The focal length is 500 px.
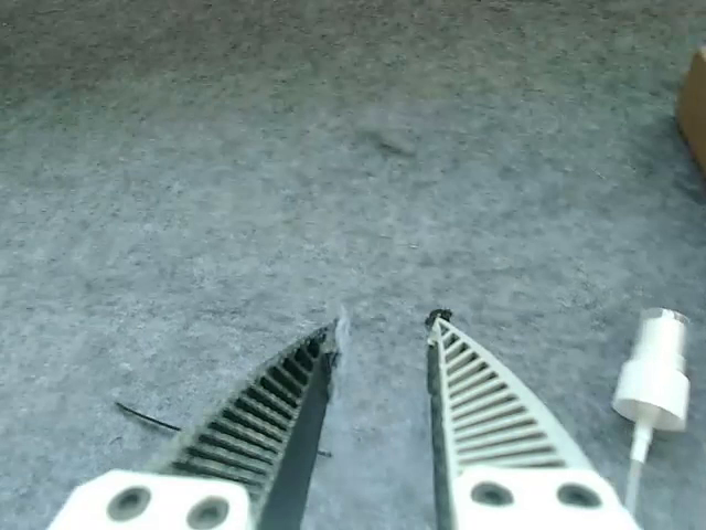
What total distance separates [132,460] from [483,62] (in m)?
0.29

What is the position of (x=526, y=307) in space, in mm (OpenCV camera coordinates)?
(78, 19, 221)

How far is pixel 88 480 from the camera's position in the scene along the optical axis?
222 mm

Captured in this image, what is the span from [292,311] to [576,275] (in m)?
0.13

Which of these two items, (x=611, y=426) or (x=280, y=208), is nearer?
(x=611, y=426)

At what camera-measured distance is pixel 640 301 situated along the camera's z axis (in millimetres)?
212

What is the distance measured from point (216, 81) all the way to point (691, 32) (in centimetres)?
29.7

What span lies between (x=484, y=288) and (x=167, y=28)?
12.84 inches

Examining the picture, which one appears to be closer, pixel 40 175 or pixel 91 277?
pixel 91 277

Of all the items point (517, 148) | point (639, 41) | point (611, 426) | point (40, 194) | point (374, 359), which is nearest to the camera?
point (611, 426)

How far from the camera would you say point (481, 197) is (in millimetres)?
256

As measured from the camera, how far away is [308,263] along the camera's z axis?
0.843 ft

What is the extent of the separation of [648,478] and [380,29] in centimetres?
30.1

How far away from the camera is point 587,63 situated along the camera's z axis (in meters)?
0.29

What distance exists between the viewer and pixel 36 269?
0.29m

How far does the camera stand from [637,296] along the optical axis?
0.21 meters

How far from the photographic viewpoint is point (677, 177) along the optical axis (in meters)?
0.24

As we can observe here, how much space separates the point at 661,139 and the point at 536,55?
9.1 cm

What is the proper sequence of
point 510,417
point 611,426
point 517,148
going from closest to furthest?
1. point 510,417
2. point 611,426
3. point 517,148

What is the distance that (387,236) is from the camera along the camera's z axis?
0.26m

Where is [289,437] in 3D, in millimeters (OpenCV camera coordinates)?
(-12, 33, 96)

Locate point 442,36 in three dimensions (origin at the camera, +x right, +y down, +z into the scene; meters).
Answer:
(0.059, -0.148, 0.326)

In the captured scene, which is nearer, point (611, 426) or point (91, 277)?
point (611, 426)
